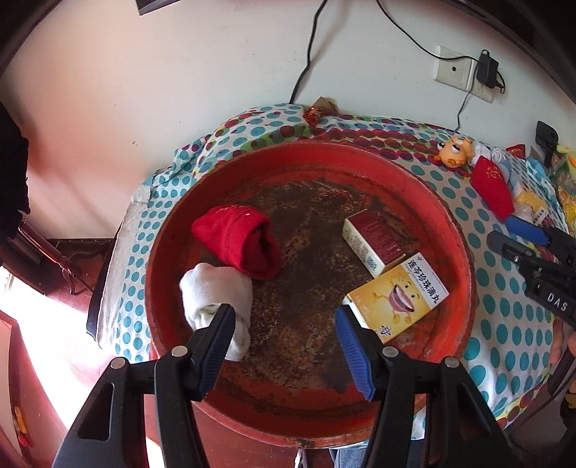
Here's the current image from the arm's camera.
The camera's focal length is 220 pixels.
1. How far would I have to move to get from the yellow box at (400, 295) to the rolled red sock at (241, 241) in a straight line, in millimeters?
134 mm
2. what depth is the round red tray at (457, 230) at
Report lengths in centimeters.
17.6 cm
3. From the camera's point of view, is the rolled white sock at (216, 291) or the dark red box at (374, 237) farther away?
the dark red box
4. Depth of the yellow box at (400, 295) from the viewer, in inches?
6.2 in
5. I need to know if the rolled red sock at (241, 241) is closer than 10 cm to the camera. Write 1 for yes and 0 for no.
0
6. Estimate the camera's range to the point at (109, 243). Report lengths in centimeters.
97.3 cm
